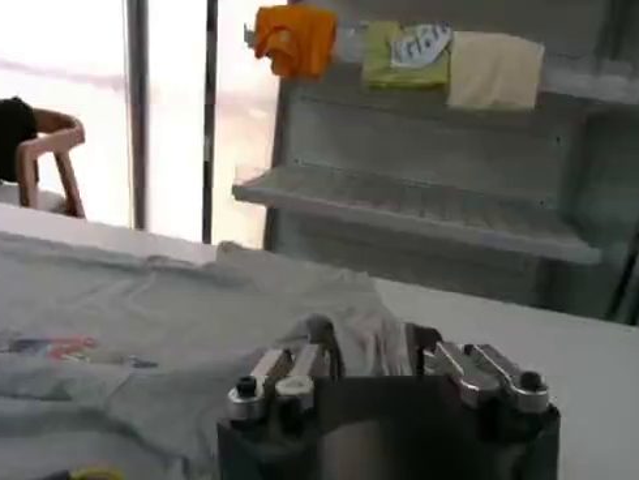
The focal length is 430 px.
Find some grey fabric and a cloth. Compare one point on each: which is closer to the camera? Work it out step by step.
Grey fabric: at (41, 415), depth ≈ 25.5 cm
Cloth: at (496, 59), depth ≈ 91.2 cm
Depths: 25.5 < 91.2
Answer: grey fabric
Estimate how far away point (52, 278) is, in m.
0.413
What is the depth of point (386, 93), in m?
1.307
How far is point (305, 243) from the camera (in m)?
1.475
